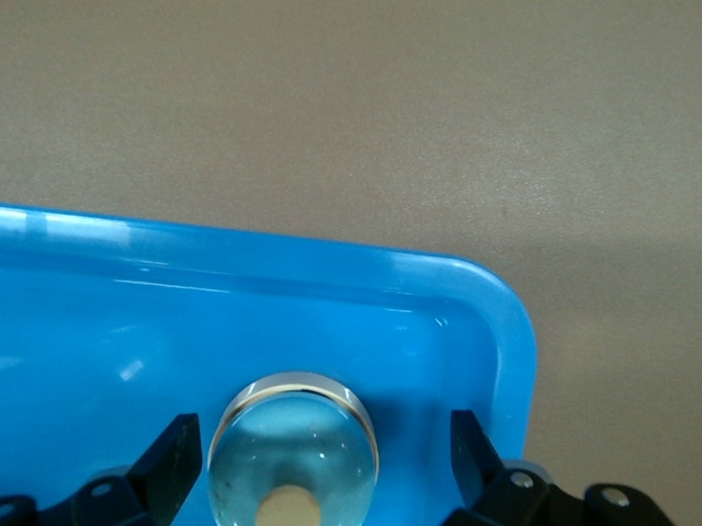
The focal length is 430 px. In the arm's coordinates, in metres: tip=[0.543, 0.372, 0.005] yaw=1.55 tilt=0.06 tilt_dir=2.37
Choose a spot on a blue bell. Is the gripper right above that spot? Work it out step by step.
Blue bell: at (294, 449)
Going straight down, the gripper lands at: (325, 419)
Offset right in the picture ≈ -0.009 m
Offset up in the picture ≈ 0.003 m
Picture right, in the arm's axes = (cos(yaw), sin(yaw)) = (cos(1.55), sin(1.55)) = (0.021, 1.000)
Picture up, in the arm's axes = (-sin(yaw), cos(yaw)) = (-1.000, 0.021)
Move = offset right × picture right + offset up × picture up = -0.009 × (0.021, 1.000) + 0.003 × (-1.000, 0.021) = (-0.003, -0.009) m
Target = tip + move = (0.543, 0.372) + (-0.003, -0.009) = (0.540, 0.363) m
Distance to move = √((-0.003)² + (-0.009)²) = 0.009 m
Lined up (within 0.02 m)? 0.009 < 0.02, so yes
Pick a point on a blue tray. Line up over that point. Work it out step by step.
Blue tray: at (483, 318)
Going straight down, the gripper lands at: (325, 419)
Offset right in the picture ≈ 0.053 m
Offset up in the picture ≈ 0.043 m
Picture right, in the arm's axes = (cos(yaw), sin(yaw)) = (cos(1.55), sin(1.55)) = (0.021, 1.000)
Picture up, in the arm's axes = (-sin(yaw), cos(yaw)) = (-1.000, 0.021)
Move = offset right × picture right + offset up × picture up = 0.053 × (0.021, 1.000) + 0.043 × (-1.000, 0.021) = (-0.042, 0.054) m
Target = tip + move = (0.543, 0.372) + (-0.042, 0.054) = (0.501, 0.426) m
Distance to move = √((-0.042)² + 0.054²) = 0.068 m
Already lined up (within 0.02 m)? 0.068 ≥ 0.02, so no
